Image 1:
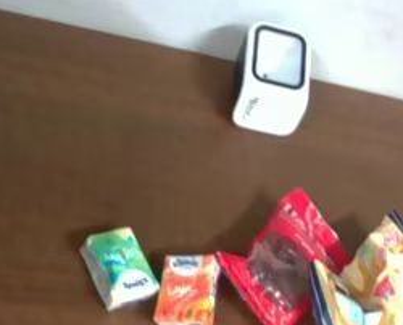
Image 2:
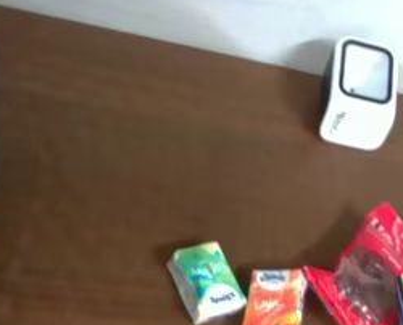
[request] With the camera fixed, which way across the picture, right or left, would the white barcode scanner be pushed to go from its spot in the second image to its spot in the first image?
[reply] left
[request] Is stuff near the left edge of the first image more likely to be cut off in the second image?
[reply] no
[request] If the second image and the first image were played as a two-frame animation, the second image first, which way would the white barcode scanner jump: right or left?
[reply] left
